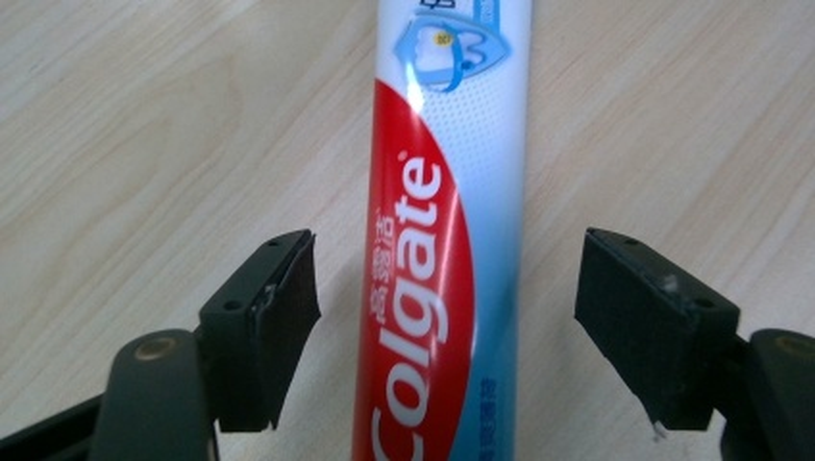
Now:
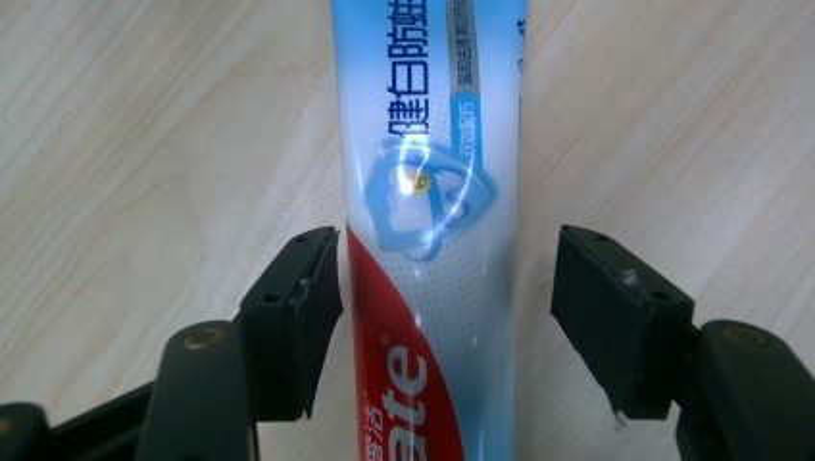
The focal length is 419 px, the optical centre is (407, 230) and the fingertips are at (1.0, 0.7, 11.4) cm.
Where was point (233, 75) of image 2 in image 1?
out of view
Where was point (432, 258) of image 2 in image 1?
[452, 90]
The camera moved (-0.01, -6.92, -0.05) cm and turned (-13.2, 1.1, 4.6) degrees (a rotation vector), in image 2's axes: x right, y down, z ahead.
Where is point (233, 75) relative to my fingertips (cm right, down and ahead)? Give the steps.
In image 1: out of view, so can't triangulate
Depth by eye ≈ 12.7 cm
Right of the camera = (x - centre x) * depth / focal length = (233 - 407) * 12.7 / 419 = -5.3 cm
Down from the camera = (y - centre y) * depth / focal length = (75 - 230) * 12.7 / 419 = -4.7 cm
Offset = (right, down, depth) - fingertips = (-5.3, -4.7, 12.7) - (1.0, 0.7, 11.4) = (-6.3, -5.4, 1.3) cm
Is that point where the fingertips would close? no
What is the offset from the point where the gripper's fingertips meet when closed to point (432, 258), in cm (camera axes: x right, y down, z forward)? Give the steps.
In image 1: (452, 90)
Lens distortion: small
With the camera's turn undone = (452, 90) rotated by (13.2, -1.1, -4.6) degrees = (432, -31)
Parallax in y = -31 - 258 = -289 px
Pixels from centre = -31 - 230 = -261 px
Depth = (focal length * move down - pixels from centre * move ahead) / parallax = (419 * (-6.92) - (-261) * (-0.05)) / (-289) = (-2899.48 - 13.05) / (-289) = -2912.53 / (-289) = 10.1 cm
Right of the camera = (x - centre x) * depth / focal length = (432 - 407) * 10.1 / 419 = 0.6 cm
Down from the camera = (y - centre y) * depth / focal length = (258 - 230) * 10.1 / 419 = 0.7 cm
Offset = (right, down, depth) - fingertips = (0.6, 0.7, 10.1) - (1.0, 0.7, 11.4) = (-0.4, 0.0, -1.3) cm
Is that point where the fingertips would close? yes
